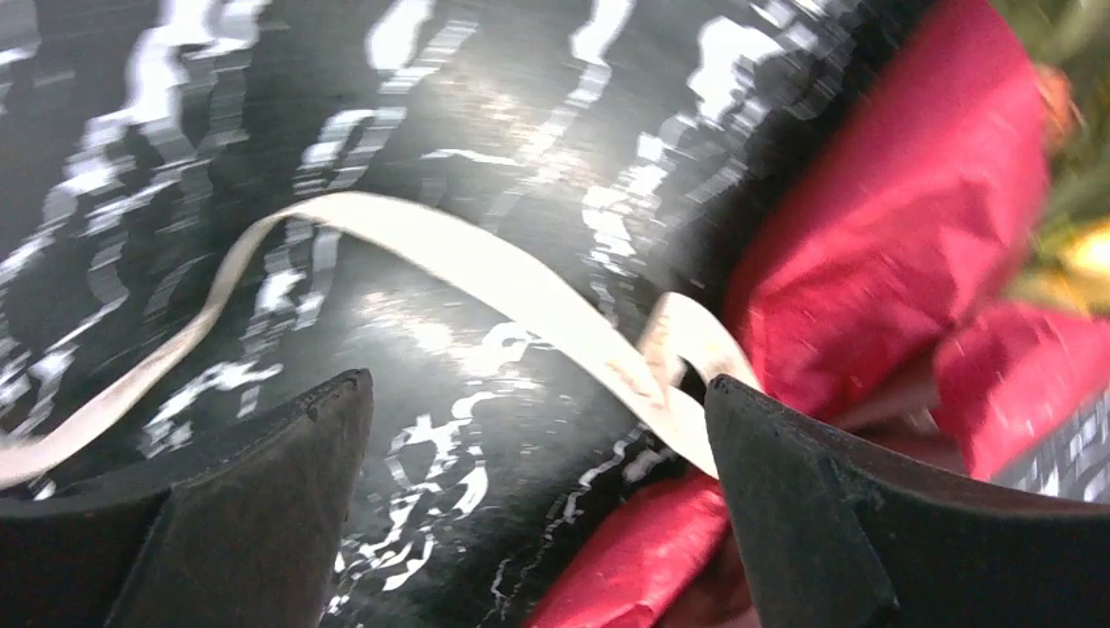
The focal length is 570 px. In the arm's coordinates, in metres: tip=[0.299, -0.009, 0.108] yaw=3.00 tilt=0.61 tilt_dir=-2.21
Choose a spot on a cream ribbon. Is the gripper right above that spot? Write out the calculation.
Cream ribbon: pixel (437, 241)
Where the gripper would land: (467, 289)
Offset right in the picture ≈ -0.011 m
Offset up in the picture ≈ 0.021 m
Picture right, in the arm's axes = (cos(yaw), sin(yaw)) = (cos(3.00), sin(3.00)) = (-0.990, 0.141)
Picture up, in the arm's axes = (-sin(yaw), cos(yaw)) = (-0.141, -0.990)
Move = offset right × picture right + offset up × picture up = -0.011 × (-0.990, 0.141) + 0.021 × (-0.141, -0.990) = (0.008, -0.022) m
Goal = tip + move = (0.299, -0.009) + (0.008, -0.022) = (0.307, -0.031) m
Length of the move = √(0.008² + (-0.022)²) = 0.023 m
Lined up (within 0.02 m)? 0.023 ≥ 0.02, so no
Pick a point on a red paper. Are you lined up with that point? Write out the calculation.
Red paper: pixel (1022, 365)
Where the gripper would land: (467, 289)
Offset right in the picture ≈ 0.232 m
Offset up in the picture ≈ -0.035 m
Picture right, in the arm's axes = (cos(yaw), sin(yaw)) = (cos(3.00), sin(3.00)) = (-0.990, 0.141)
Picture up, in the arm's axes = (-sin(yaw), cos(yaw)) = (-0.141, -0.990)
Move = offset right × picture right + offset up × picture up = 0.232 × (-0.990, 0.141) + (-0.035) × (-0.141, -0.990) = (-0.225, 0.067) m
Goal = tip + move = (0.299, -0.009) + (-0.225, 0.067) = (0.074, 0.058) m
Length of the move = √((-0.225)² + 0.067²) = 0.235 m
Lined up (within 0.02 m)? 0.235 ≥ 0.02, so no
